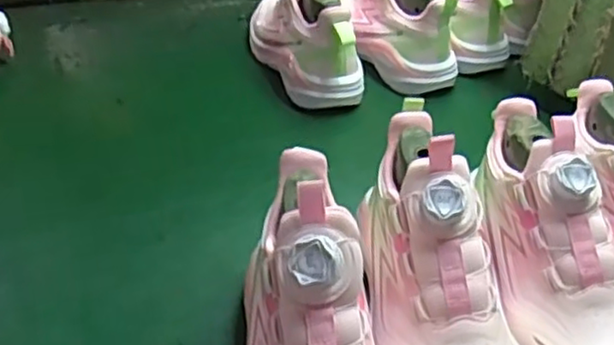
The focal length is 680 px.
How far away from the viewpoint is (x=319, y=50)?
68.6cm

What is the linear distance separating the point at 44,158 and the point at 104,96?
132mm

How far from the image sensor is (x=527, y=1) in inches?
31.80

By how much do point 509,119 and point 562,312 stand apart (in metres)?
0.166

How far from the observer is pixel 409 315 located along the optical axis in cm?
43.6

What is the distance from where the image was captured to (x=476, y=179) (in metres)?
0.557

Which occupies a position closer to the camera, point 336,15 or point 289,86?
point 336,15

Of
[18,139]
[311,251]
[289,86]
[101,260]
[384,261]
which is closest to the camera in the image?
[311,251]

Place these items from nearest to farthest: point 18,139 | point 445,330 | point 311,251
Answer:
point 311,251 < point 445,330 < point 18,139

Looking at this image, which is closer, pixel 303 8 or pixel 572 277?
pixel 572 277

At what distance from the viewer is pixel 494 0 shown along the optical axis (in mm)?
744

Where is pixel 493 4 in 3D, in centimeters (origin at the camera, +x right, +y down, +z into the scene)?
(21.1, -19.0, 75.0)

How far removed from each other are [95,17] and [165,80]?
18.6 cm

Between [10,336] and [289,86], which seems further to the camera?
[289,86]

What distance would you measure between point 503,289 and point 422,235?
0.097m

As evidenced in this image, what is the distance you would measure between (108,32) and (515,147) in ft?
1.843

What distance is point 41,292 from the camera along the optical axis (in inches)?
20.43

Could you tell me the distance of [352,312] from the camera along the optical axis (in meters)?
0.388

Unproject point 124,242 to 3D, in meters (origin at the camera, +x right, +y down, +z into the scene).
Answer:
(-0.143, 0.055, 0.562)

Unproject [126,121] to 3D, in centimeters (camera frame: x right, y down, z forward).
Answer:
(-17.6, -5.1, 69.9)

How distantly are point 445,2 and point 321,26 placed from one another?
0.139m

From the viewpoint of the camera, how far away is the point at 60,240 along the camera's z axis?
56.1 centimetres

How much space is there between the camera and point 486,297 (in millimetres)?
426
